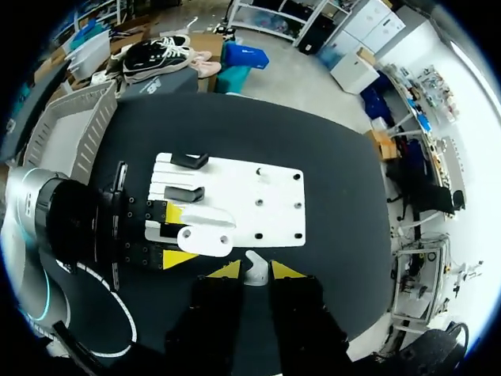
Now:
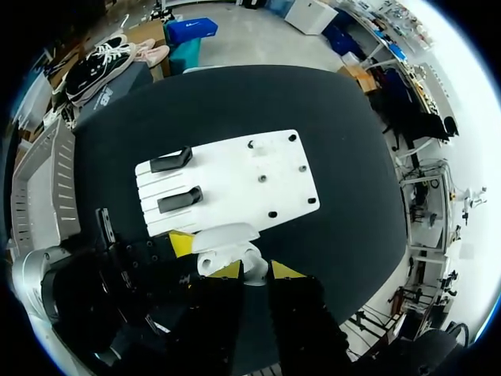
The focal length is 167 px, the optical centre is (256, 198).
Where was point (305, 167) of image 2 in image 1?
[300, 205]
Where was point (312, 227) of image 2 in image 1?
[292, 261]
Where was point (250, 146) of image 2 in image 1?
[258, 172]
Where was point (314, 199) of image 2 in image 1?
[301, 235]
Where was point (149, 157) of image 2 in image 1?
[172, 151]
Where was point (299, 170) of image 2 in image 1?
[294, 206]
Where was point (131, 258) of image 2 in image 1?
[129, 209]
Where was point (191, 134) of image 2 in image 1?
[213, 145]
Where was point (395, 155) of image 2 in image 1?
[398, 225]
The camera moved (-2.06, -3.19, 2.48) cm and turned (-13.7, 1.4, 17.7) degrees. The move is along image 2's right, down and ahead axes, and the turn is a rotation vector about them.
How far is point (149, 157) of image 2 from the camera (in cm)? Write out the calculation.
Match in image 1: (172, 151)
Lens distortion: too large to triangulate
Estimated depth: about 23.2 cm
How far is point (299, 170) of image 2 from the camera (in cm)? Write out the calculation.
Match in image 1: (294, 206)
Lens distortion: small
Corrected for the turn = (294, 206) rotated by (13.7, -1.4, -17.7) degrees = (285, 155)
Parallax in y = 155 - 170 = -15 px
Pixels from centre = 155 - 198 = -43 px
Depth = (focal length * move down - pixels from centre * move ahead) / parallax = (167 * (-3.19) - (-43) * 2.48) / (-15) = (-532.73 - (-106.64)) / (-15) = -426.09 / (-15) = 28.4 cm
